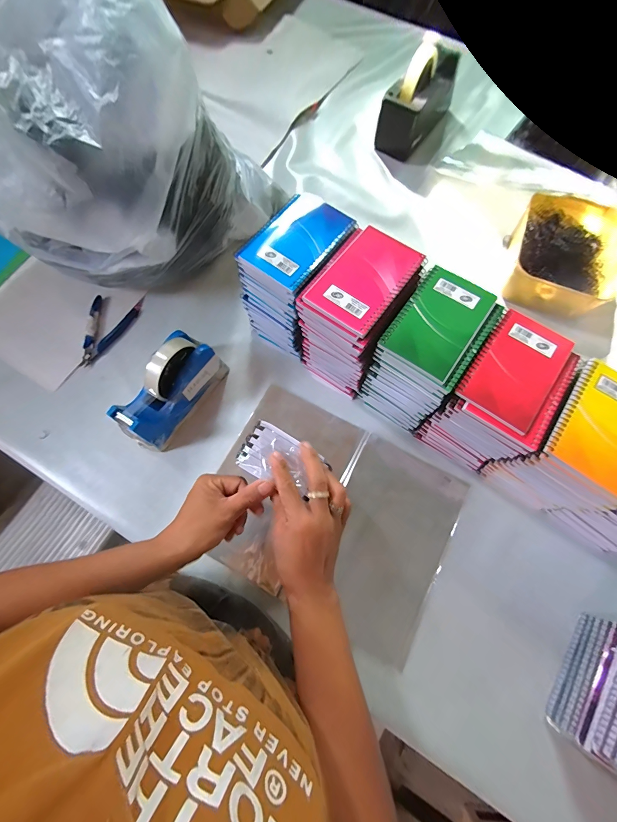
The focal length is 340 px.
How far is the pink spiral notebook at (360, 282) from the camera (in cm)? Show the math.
Edge pixels: (394, 239), (331, 320)
Real size across the view ≈ 11.7 cm
Size in pixels = √((394 - 331)² + (320 - 239)²) = 103 px
Distance = focal length × real size / size in pixels = 340 × 11.7 / 103 = 38.6 cm
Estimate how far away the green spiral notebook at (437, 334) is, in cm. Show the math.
Edge pixels: (467, 280), (412, 366)
Real size across the view ≈ 11.4 cm
Size in pixels = √((467 - 412)² + (366 - 280)²) = 102 px
Distance = focal length × real size / size in pixels = 340 × 11.4 / 102 = 38.0 cm
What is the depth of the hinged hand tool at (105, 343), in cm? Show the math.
Edge pixels: (100, 295), (85, 366)
Real size across the view ≈ 11.7 cm
Size in pixels = √((100 - 85)² + (366 - 295)²) = 73 px
Distance = focal length × real size / size in pixels = 340 × 11.7 / 73 = 54.5 cm
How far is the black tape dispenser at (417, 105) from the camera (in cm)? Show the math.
Edge pixels: (453, 48), (381, 153)
Real size across the view ≈ 24.3 cm
Size in pixels = √((453 - 381)² + (153 - 48)²) = 127 px
Distance = focal length × real size / size in pixels = 340 × 24.3 / 127 = 65.1 cm
